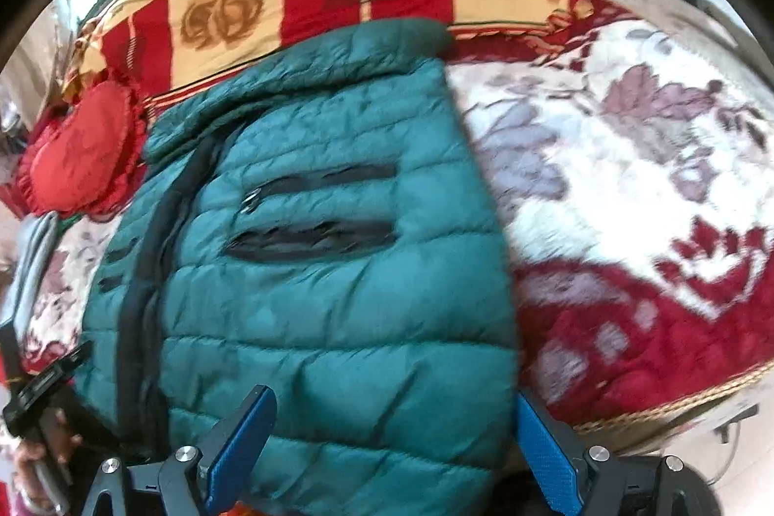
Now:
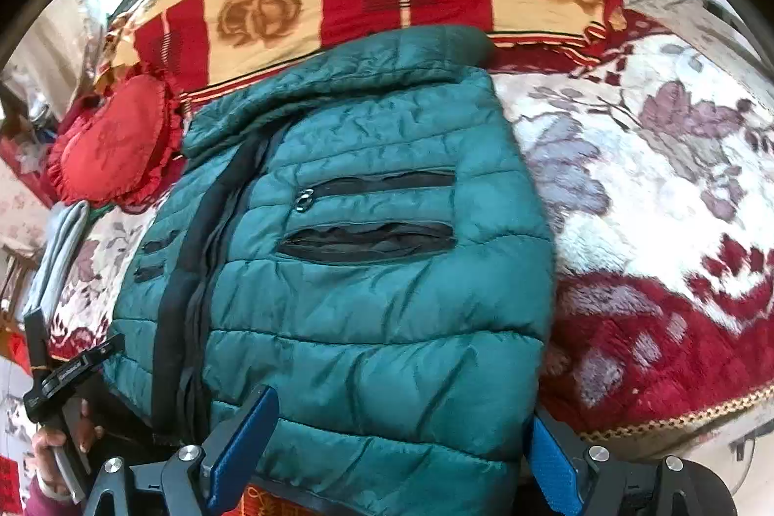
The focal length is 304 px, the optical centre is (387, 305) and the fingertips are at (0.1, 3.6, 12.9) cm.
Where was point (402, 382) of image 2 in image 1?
[351, 388]
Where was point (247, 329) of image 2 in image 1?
[197, 335]
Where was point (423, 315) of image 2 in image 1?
[366, 318]
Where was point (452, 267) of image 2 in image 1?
[393, 265]
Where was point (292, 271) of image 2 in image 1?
[236, 274]
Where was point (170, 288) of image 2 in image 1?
[128, 297]
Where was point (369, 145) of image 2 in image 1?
[314, 142]
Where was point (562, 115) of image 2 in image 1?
[519, 101]
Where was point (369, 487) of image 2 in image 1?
[327, 492]
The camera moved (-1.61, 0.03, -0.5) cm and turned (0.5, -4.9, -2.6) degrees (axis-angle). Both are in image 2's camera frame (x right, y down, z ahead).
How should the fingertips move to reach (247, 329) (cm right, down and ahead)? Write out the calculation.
Same point in image 1: (197, 335)
Lens distortion: too large to triangulate
Estimated depth: about 17.0 cm
Right of the camera: about -8.4 cm
Down from the camera: about 1.4 cm
Offset = (right, down, depth) - fingertips = (-8.4, 1.4, 17.0) - (0.1, 3.6, 12.9) = (-8.5, -2.2, 4.1) cm
Would closing now pinch that exact spot? no
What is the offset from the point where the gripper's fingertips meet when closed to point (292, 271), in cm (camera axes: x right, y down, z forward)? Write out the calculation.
Same point in image 1: (236, 274)
Lens distortion: too large to triangulate
Estimated depth: about 17.0 cm
Right of the camera: about -5.5 cm
Down from the camera: about -2.0 cm
Offset = (right, down, depth) - fingertips = (-5.5, -2.0, 17.0) - (0.1, 3.6, 12.9) = (-5.6, -5.6, 4.1) cm
Would closing now pinch that exact spot? no
